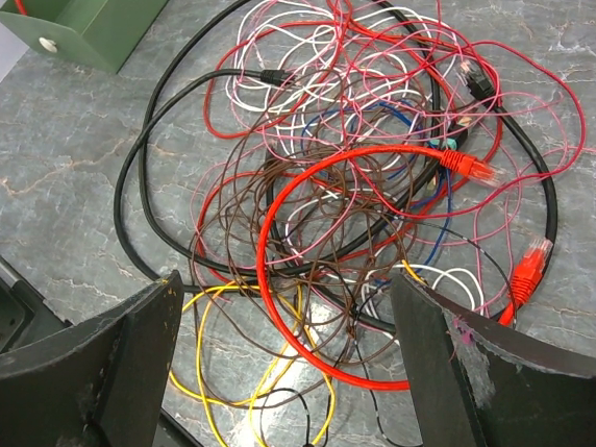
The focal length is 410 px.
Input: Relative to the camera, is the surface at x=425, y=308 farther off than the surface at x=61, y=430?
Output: Yes.
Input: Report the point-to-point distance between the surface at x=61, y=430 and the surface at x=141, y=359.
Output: 37 millimetres.
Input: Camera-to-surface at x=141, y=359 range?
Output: 106 millimetres.
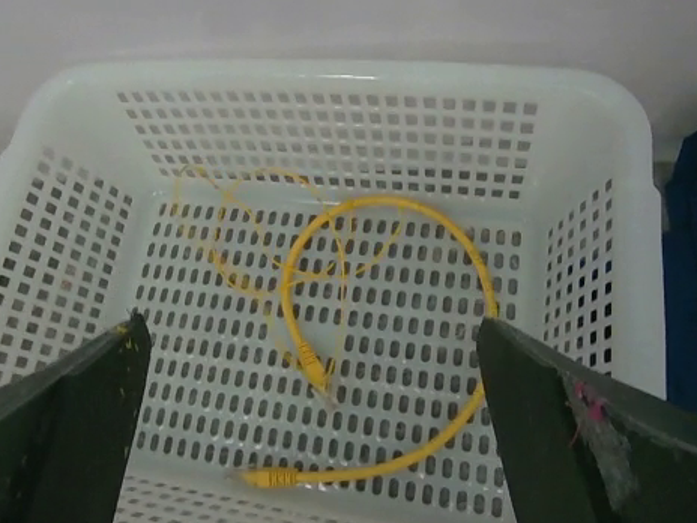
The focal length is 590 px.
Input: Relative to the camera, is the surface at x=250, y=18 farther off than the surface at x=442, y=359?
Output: No.
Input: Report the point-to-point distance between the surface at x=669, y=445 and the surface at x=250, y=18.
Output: 300 millimetres.
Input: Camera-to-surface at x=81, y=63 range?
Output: 351 millimetres.
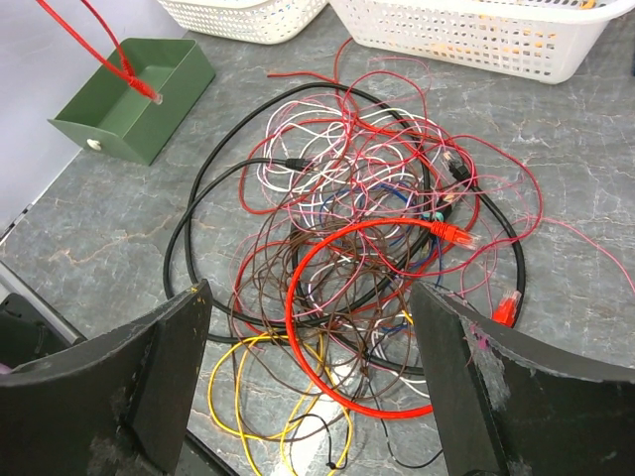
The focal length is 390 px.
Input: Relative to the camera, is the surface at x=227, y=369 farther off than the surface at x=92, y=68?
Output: No.
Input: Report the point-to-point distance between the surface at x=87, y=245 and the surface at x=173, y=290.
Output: 177 millimetres.
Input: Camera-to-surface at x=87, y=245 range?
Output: 522 millimetres.
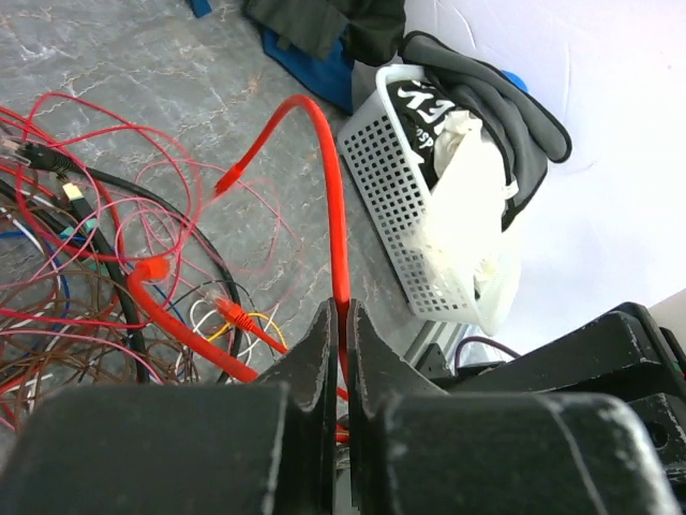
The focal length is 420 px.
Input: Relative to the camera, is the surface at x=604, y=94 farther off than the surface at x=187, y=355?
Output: Yes.
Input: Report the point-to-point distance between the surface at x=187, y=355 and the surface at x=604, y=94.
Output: 612 millimetres.
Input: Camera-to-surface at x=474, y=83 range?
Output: 543 millimetres.
